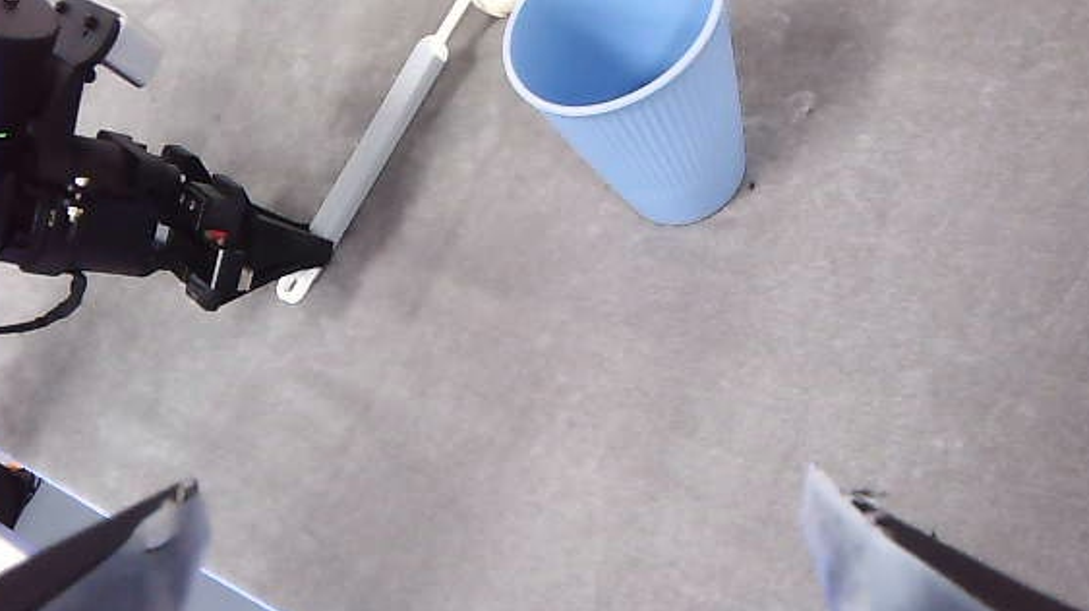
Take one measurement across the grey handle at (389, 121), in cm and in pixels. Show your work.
Real size ≈ 12.8 cm
Opposite edges: (321, 237), (438, 41)
Apparent size = √((438 - 321)² + (237 - 41)²) = 228 px
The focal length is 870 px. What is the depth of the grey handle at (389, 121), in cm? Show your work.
Depth = focal length × real size / apparent size = 870 × 12.8 / 228 = 48.8 cm
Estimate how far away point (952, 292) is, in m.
0.33
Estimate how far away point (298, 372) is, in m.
0.46
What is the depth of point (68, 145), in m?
0.35
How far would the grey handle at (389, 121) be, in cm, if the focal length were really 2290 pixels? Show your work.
Depth = focal length × real size / apparent size = 2290 × 12.8 / 228 = 128.6 cm
